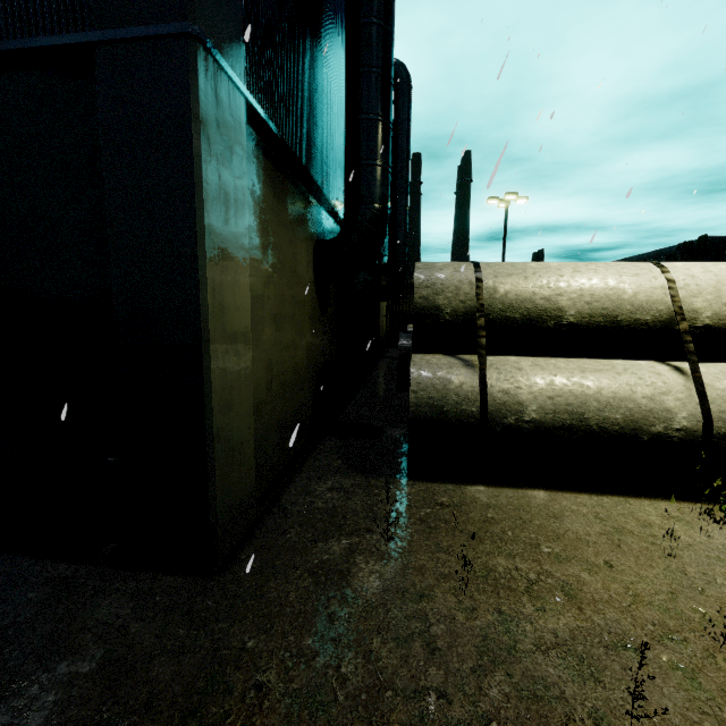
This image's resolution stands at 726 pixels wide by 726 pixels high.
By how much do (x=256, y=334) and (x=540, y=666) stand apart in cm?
454

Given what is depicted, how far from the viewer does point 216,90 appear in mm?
3449

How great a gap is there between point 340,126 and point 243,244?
7.57 meters

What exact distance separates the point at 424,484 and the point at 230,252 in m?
4.40

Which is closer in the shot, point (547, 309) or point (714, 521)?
point (714, 521)

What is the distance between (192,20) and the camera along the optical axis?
122 inches

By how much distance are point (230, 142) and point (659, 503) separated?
7395 millimetres

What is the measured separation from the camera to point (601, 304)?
6.17m

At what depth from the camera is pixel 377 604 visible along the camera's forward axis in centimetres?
343

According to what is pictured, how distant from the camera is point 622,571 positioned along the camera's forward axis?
3926 mm

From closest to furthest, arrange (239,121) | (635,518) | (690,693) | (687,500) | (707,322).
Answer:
(690,693) < (239,121) < (635,518) < (687,500) < (707,322)

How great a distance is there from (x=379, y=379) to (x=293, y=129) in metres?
9.98

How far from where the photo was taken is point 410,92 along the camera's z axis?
63.7ft

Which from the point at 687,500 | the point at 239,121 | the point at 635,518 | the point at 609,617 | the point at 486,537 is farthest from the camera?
the point at 687,500

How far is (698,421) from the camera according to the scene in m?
5.28

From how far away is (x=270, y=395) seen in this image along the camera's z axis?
5.58 m

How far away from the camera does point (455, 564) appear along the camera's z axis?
399 centimetres

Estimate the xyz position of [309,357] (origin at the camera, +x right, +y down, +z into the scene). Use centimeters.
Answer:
(-112, -11, 756)

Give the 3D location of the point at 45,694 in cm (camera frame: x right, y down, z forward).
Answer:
(-226, 236, 258)

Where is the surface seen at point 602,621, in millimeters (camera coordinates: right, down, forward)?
(2169, 2333, 3281)

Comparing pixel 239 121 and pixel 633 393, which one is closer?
pixel 239 121

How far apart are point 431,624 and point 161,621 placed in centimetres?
239

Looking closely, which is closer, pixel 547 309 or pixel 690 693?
pixel 690 693
